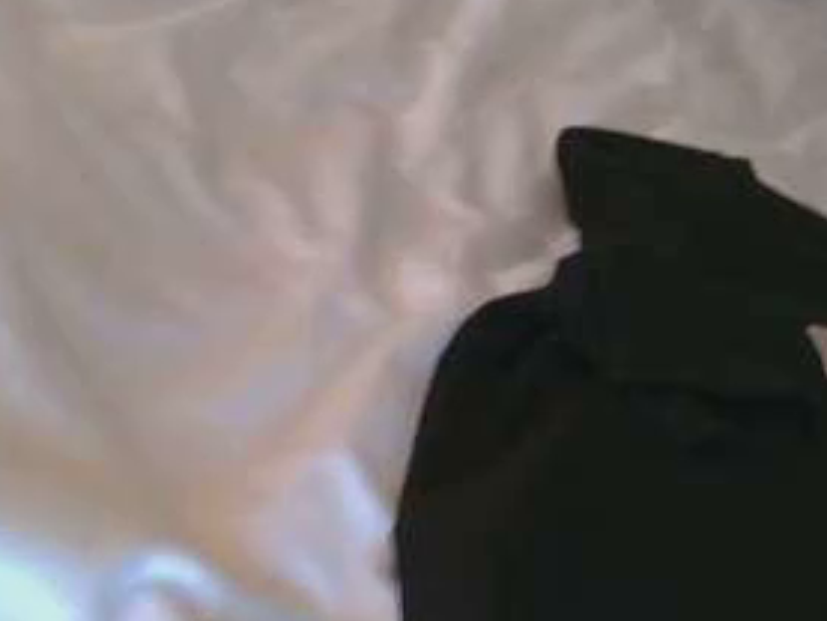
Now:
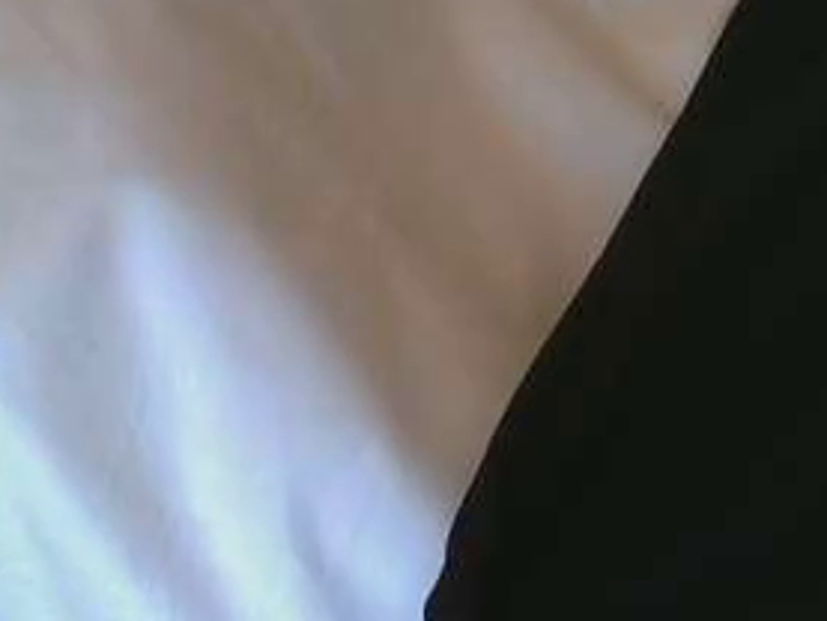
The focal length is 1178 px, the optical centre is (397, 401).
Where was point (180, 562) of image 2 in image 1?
out of view
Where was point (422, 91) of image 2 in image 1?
out of view
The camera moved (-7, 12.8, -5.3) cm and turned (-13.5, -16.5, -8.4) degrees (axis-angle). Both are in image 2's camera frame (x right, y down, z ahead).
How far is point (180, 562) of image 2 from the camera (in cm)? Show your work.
In image 1: out of view, so can't triangulate
Depth by eye ≈ 23.5 cm
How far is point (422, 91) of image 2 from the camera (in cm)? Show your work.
In image 1: out of view, so can't triangulate
Depth by eye ≈ 31.2 cm
